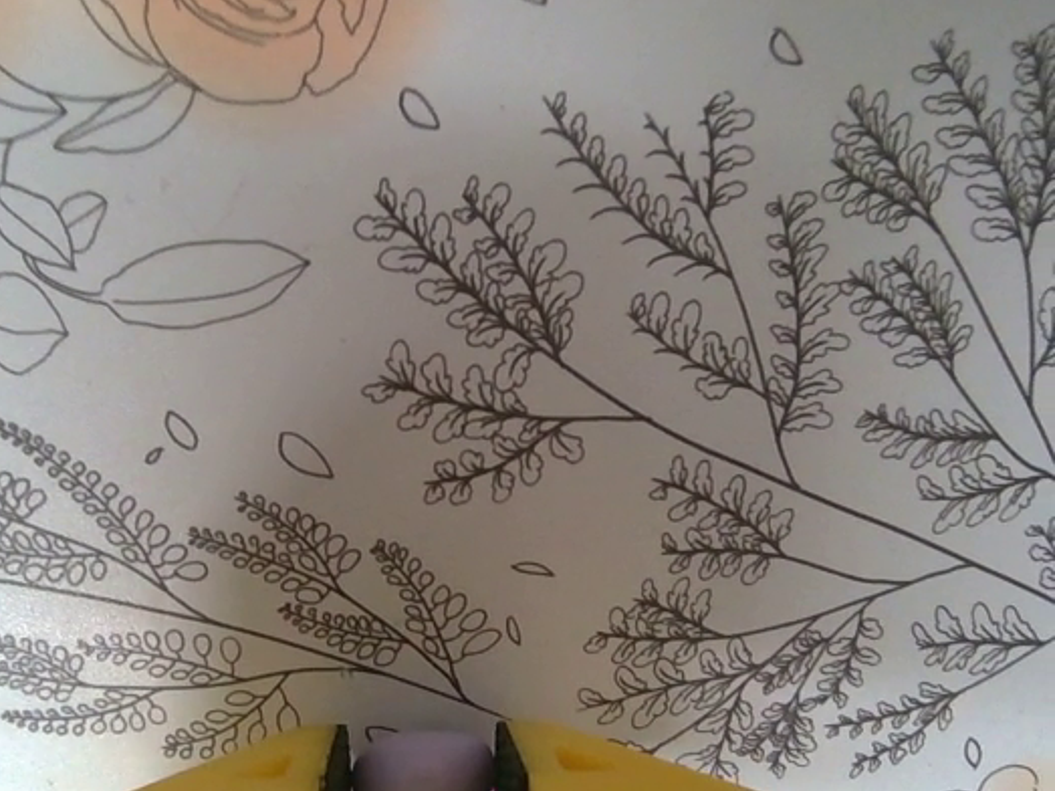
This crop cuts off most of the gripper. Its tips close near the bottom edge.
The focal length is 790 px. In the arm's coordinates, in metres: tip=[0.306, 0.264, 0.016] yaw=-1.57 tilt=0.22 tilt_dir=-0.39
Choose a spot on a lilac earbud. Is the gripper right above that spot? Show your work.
Lilac earbud: at (420, 781)
Where the gripper would land: (425, 759)
Error right in the picture ≈ -0.001 m
Error up in the picture ≈ -0.001 m
Picture right, in the arm's axes = (cos(yaw), sin(yaw)) = (cos(-1.57), sin(-1.57)) = (0.001, -1.000)
Picture up, in the arm's axes = (-sin(yaw), cos(yaw)) = (1.000, 0.001)
Move = error right × picture right + error up × picture up = -0.001 × (0.001, -1.000) + (-0.001) × (1.000, 0.001) = (-0.001, 0.001) m
Target = tip + move = (0.306, 0.264) + (-0.001, 0.001) = (0.305, 0.265) m
Length of the move = √((-0.001)² + 0.001²) = 0.001 m
Lined up (within 0.02 m)? 0.001 < 0.02, so yes
